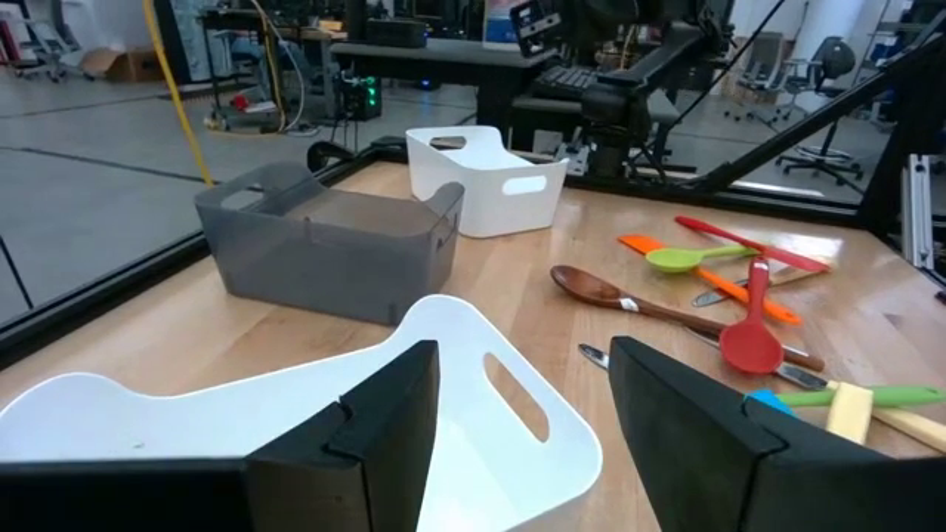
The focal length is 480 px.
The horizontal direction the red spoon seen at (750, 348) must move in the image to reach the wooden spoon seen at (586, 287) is left.
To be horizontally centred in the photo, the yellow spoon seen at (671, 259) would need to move left.
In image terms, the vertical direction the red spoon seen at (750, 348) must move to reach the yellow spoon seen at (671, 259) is up.
